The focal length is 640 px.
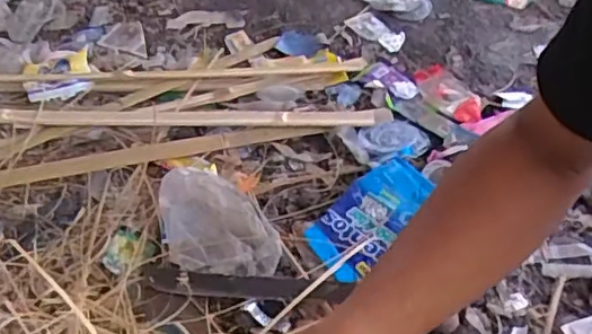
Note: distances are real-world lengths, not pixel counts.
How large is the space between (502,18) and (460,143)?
1.275 ft

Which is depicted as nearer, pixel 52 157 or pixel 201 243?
pixel 201 243

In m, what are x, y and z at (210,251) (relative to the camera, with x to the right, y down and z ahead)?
(-0.115, 0.113, 0.865)

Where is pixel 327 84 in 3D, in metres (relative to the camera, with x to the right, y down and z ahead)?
(0.055, -0.145, 1.121)

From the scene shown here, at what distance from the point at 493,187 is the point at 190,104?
715mm

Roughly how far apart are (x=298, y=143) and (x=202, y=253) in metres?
0.257

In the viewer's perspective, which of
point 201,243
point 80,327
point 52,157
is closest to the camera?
point 80,327

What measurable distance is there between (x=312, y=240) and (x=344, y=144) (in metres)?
0.199

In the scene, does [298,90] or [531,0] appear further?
[531,0]

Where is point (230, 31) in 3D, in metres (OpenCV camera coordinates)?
(-0.129, -0.267, 1.257)

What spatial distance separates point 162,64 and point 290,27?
0.840 feet

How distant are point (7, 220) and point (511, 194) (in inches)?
29.82

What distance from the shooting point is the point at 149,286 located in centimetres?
85.2

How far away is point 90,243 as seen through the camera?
0.890 metres

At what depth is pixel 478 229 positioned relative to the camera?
43.9 cm

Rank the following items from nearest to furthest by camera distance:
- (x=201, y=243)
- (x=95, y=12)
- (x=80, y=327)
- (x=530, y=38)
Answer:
(x=80, y=327) → (x=201, y=243) → (x=530, y=38) → (x=95, y=12)

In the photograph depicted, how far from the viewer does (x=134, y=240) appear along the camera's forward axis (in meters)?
0.894

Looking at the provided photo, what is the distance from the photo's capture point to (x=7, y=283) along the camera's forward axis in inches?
33.40

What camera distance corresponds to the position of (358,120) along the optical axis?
103.9cm

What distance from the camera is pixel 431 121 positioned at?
1050mm

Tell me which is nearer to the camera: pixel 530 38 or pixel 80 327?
pixel 80 327

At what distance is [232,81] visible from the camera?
3.699ft

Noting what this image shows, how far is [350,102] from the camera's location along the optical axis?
1091 mm
